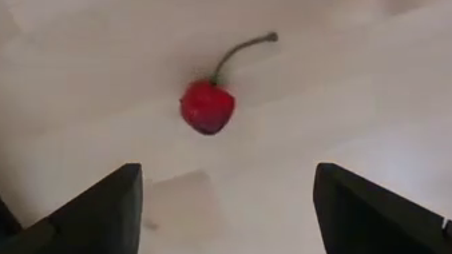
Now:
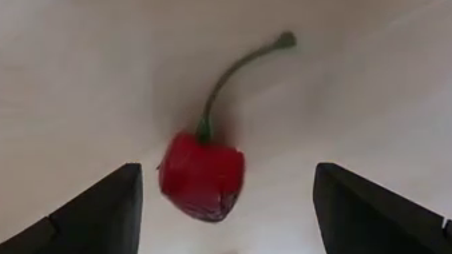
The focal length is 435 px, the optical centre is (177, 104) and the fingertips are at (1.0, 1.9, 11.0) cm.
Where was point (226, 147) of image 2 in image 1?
[225, 92]
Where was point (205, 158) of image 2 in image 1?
[211, 97]
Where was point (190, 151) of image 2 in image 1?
[203, 92]
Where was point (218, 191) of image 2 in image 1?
[219, 115]
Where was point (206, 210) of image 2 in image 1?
[208, 126]
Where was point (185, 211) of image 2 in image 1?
[193, 127]
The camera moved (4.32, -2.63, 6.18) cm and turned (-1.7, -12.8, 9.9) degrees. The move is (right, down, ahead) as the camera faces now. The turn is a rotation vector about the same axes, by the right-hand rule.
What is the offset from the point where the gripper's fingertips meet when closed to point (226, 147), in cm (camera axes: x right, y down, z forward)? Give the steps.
In image 1: (225, 92)
Lens distortion: small
Without the rotation = (225, 92) rotated by (1.7, 12.8, -9.9) degrees = (323, 61)
Parallax in x = 323 - 226 = 97 px
Pixels from centre = 323 - 177 = 146 px
Depth = (focal length · move right - pixels from centre · move ahead) / parallax = (435 · 4.32 - 146 · 6.18) / 97 = (1879.2 - 902.28) / 97 = 976.92 / 97 = 10.1 cm
Right of the camera = (x - centre x) · depth / focal length = (226 - 177) · 10.1 / 435 = 1.1 cm
Down from the camera = (y - centre y) · depth / focal length = (147 - 104) · 10.1 / 435 = 1.0 cm
Offset = (right, down, depth) - fingertips = (1.1, 1.0, 10.1) - (1.0, 1.9, 11.0) = (0.1, -0.9, -0.9) cm
If I closed now, would that point be between the fingertips? maybe
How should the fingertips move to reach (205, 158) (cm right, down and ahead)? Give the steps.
In image 1: (211, 97)
Lens distortion: small
Without the rotation = (211, 97) rotated by (1.7, 12.8, -9.9) degrees = (309, 69)
Parallax in x = 309 - 205 = 104 px
Pixels from centre = 309 - 177 = 132 px
Depth = (focal length · move right - pixels from centre · move ahead) / parallax = (435 · 4.32 - 132 · 6.18) / 104 = (1879.2 - 815.76) / 104 = 1063.44 / 104 = 10.2 cm
Right of the camera = (x - centre x) · depth / focal length = (205 - 177) · 10.2 / 435 = 0.7 cm
Down from the camera = (y - centre y) · depth / focal length = (158 - 104) · 10.2 / 435 = 1.3 cm
Offset = (right, down, depth) - fingertips = (0.7, 1.3, 10.2) - (1.0, 1.9, 11.0) = (-0.3, -0.6, -0.8) cm
If I closed now, would that point be between the fingertips? yes
